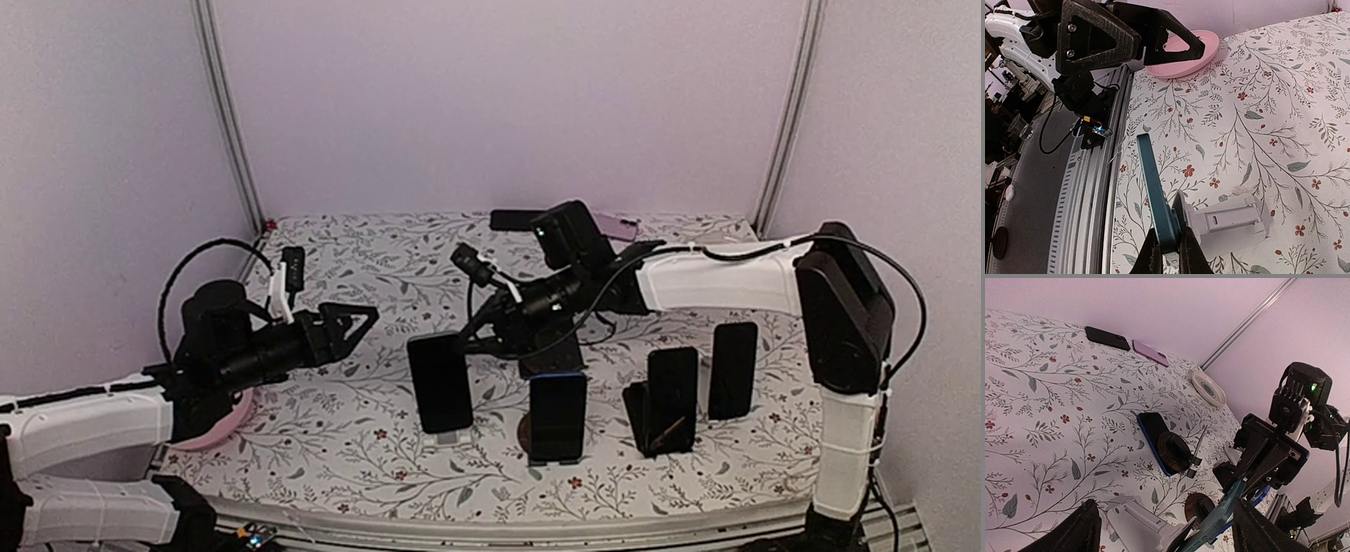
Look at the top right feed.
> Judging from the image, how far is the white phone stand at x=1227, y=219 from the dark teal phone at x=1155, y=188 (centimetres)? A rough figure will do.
13 centimetres or so.
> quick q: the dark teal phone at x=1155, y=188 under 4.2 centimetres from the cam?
no
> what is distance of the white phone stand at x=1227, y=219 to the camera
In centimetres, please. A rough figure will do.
Roughly 18 centimetres from the viewpoint.
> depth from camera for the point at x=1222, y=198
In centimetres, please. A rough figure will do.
Roughly 24 centimetres.
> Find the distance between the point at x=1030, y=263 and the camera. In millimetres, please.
About 303 millimetres from the camera.
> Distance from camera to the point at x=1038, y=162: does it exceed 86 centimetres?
no
